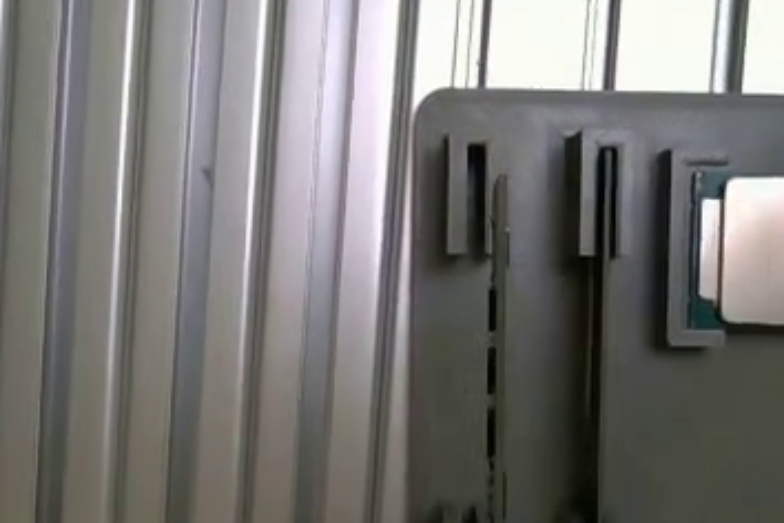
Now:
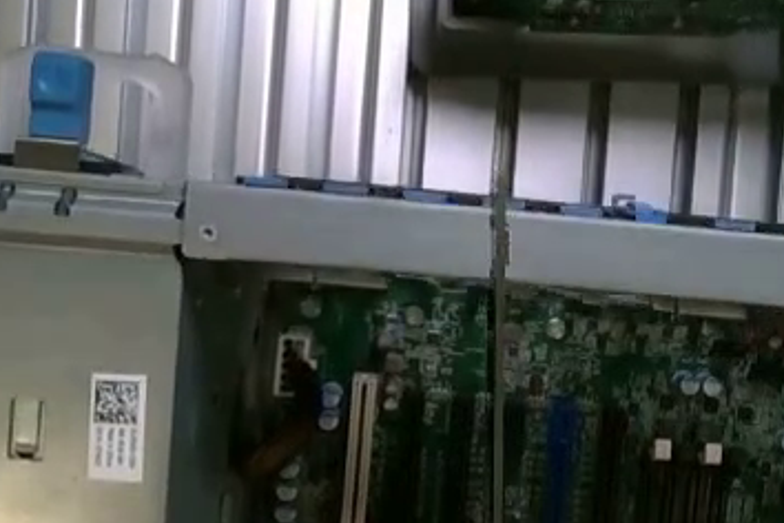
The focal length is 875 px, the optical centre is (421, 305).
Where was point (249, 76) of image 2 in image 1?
out of view
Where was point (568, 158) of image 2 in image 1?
out of view
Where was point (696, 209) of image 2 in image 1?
out of view
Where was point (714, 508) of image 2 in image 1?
out of view
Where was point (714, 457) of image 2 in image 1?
out of view
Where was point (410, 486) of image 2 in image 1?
out of view
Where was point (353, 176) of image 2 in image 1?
out of view
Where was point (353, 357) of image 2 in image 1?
out of view
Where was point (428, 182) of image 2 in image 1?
out of view
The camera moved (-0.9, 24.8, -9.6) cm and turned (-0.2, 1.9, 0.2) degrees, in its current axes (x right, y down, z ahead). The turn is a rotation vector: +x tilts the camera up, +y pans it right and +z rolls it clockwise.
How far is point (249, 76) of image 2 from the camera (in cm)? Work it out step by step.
Match in image 1: out of view, so can't triangulate
Depth ≈ 36.4 cm
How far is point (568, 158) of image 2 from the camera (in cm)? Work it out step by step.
Match in image 1: out of view, so can't triangulate
Depth ≈ 37.6 cm
